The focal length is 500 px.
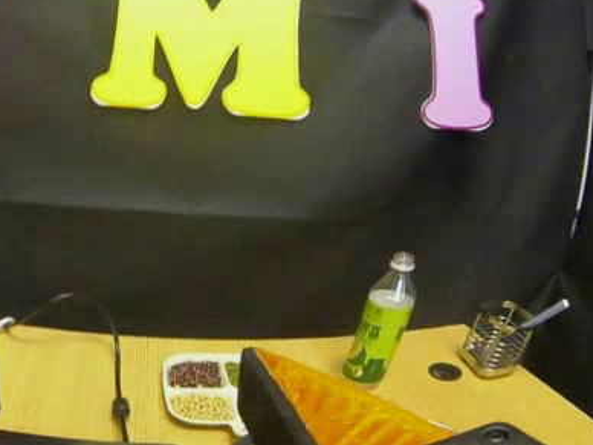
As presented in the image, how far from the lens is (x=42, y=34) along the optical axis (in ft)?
1.901

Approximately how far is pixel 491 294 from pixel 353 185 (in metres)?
0.410

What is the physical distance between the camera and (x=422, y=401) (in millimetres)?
560

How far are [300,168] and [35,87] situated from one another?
429 millimetres

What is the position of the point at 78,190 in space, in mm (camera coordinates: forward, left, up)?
(652, 312, 49)

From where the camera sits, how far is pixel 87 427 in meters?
0.421

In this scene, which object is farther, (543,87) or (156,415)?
(543,87)

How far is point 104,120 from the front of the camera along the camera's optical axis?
0.646m

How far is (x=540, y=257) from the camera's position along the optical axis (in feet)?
3.200

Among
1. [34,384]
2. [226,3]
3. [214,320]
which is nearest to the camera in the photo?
[34,384]

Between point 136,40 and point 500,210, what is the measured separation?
737 millimetres

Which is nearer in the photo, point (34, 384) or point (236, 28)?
point (34, 384)

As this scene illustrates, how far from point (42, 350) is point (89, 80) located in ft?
1.429

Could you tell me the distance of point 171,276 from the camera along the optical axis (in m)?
0.731

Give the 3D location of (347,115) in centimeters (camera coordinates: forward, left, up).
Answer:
(78.3, -8.9, 19.2)

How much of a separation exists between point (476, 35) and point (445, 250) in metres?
0.442

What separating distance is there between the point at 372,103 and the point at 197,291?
1.460ft

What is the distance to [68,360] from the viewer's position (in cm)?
52.9

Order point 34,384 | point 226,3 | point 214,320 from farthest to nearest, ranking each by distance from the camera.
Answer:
point 214,320 → point 226,3 → point 34,384

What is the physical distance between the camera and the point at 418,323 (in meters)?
0.895

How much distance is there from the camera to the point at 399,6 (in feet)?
2.565

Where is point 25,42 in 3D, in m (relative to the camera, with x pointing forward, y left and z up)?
(0.572, 0.377, 0.292)

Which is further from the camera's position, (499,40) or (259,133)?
(499,40)
